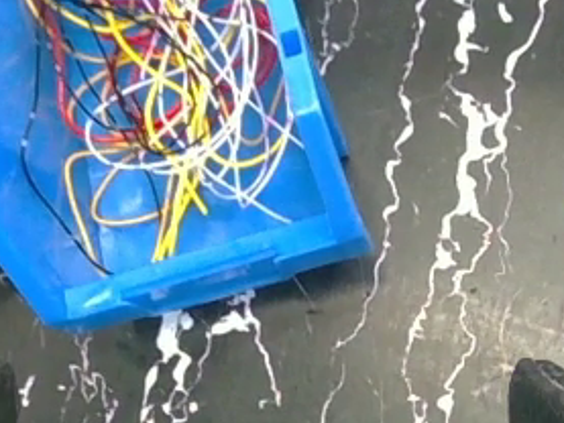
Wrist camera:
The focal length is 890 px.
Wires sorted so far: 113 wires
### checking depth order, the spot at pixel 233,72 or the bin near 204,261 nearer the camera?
The bin near 204,261

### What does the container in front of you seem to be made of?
It seems to be made of plastic.

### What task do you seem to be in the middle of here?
I seem to be picking or sorting wires, though nothing is visibly held yet.

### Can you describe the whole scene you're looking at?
A blue bin holding a tangle of yellow, white, red and black wires sits at the upper left. It rests on a dark surface covered in jagged white streaks that look like cracks or worn paint. Dark tips, probably from my gripper, show at the lower edges of the view.

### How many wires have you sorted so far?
I have sorted 113 wires so far.

